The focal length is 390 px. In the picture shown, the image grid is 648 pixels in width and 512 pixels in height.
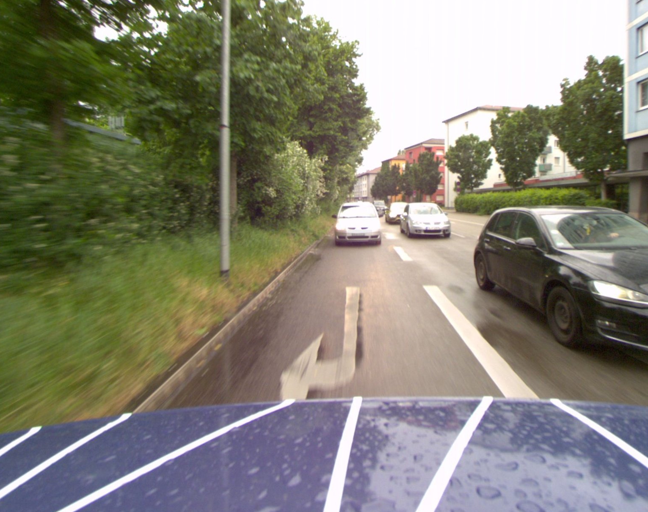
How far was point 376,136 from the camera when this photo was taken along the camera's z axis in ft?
230

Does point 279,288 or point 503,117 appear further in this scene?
point 503,117

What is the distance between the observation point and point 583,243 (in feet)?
17.7

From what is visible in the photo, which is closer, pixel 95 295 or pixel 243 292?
pixel 95 295

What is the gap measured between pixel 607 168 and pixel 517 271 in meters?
23.4

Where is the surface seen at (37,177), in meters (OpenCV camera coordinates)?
(-3.32, -0.95, 4.76)

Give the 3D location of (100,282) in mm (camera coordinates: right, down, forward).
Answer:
(-2519, 272, 4748)

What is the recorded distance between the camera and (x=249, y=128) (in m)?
7.98

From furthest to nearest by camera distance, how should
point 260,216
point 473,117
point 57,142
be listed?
point 473,117, point 260,216, point 57,142

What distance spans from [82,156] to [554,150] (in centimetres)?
6622

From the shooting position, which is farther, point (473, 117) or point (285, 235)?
point (473, 117)

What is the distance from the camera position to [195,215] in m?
9.48

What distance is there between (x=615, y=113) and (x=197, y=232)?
2243 cm

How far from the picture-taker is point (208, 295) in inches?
222

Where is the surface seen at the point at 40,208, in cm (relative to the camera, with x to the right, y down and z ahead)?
(-308, -55, 451)

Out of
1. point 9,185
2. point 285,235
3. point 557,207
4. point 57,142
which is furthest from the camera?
point 557,207

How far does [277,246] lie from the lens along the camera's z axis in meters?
10.2

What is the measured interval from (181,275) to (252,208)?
740cm

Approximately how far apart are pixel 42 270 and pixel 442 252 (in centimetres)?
981

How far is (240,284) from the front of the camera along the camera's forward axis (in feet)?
21.8

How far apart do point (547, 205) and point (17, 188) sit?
1155 inches

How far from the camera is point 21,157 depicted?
4345 mm

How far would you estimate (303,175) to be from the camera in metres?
14.1
